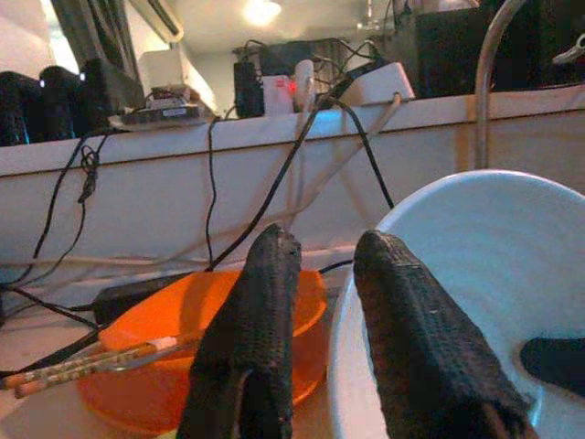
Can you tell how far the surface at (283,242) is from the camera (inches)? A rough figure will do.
4 in
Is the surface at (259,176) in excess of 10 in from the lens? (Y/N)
Y
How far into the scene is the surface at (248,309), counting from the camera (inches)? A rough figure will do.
3 in
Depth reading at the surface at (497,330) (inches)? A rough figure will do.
7 in
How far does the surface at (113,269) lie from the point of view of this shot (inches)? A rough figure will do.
20 in
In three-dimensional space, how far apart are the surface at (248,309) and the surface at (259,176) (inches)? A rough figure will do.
17 in
